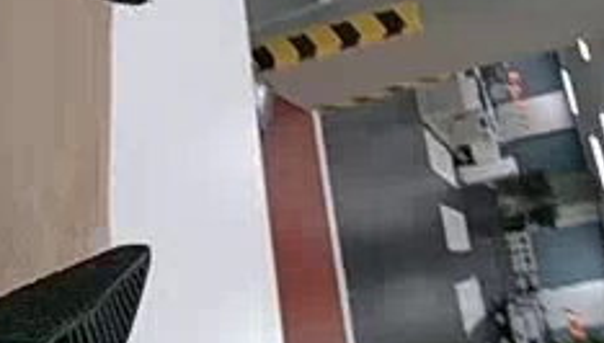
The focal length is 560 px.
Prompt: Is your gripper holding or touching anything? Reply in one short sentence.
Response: I don't see anything held in the gripper, though I can't tell whether the finger is touching the white surface.

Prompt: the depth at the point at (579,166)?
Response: 13.03 m

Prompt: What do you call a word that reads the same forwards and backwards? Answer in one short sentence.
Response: It is called a palindrome.

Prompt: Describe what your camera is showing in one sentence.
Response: The view looks tilted, with a dark ribbed gripper finger at the lower left, a white strip beside a tan surface, and a grey area with a red strip, white dashes and yellow-and-black stripes, next to some blurry clutter.

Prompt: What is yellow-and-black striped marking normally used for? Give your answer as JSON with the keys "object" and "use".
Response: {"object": "yellow-and-black striped marking", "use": "warning people about a hazard or an edge"}

